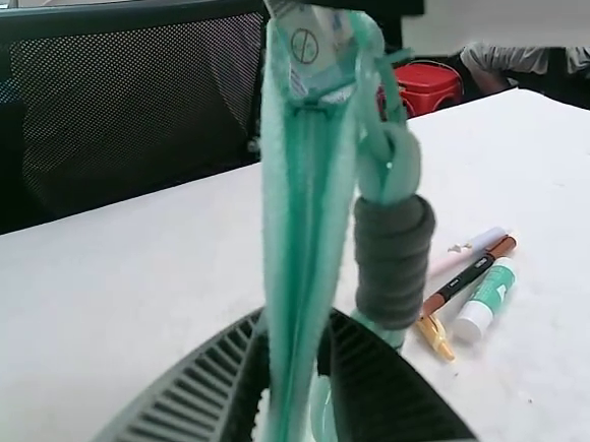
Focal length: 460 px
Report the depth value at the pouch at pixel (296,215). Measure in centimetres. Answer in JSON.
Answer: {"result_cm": 11.6}
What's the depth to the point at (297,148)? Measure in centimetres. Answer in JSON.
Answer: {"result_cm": 11.4}
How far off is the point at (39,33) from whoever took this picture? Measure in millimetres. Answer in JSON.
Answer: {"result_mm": 462}
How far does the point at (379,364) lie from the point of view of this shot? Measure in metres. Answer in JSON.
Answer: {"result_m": 0.109}
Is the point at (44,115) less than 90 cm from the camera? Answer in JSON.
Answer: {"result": true}
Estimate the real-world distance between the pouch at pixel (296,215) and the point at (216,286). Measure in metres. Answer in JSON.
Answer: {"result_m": 0.264}
